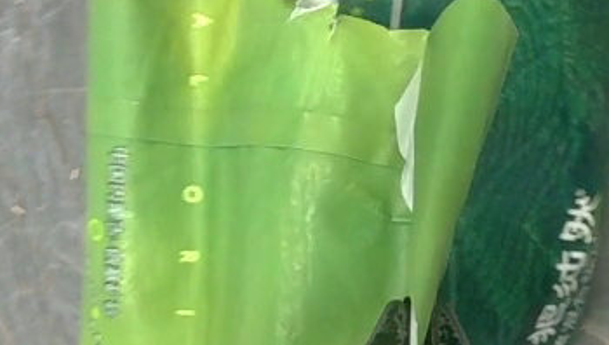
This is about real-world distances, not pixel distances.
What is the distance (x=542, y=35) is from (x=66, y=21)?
34.9cm

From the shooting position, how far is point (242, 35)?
0.569 ft

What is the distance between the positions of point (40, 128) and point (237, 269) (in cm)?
35.9

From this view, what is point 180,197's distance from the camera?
185 mm

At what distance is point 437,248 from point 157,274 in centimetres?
7.9

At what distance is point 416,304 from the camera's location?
0.13 metres

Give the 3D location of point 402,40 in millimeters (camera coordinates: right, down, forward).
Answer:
(20, -26, 149)

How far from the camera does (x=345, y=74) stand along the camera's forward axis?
0.15 m

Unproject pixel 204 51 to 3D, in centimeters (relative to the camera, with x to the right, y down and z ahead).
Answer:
(-2.2, -2.8, 18.2)

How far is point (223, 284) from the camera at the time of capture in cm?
17.6

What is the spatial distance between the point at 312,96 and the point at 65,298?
15.45 inches

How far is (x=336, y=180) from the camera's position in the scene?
151 millimetres

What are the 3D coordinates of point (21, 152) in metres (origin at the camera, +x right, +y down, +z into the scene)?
(-0.176, -0.011, 0.512)

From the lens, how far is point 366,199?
0.15 metres

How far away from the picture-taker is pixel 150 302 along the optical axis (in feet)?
0.61

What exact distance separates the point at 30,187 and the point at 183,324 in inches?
14.05

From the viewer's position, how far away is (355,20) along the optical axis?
15.7 centimetres

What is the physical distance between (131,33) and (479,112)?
0.08 metres
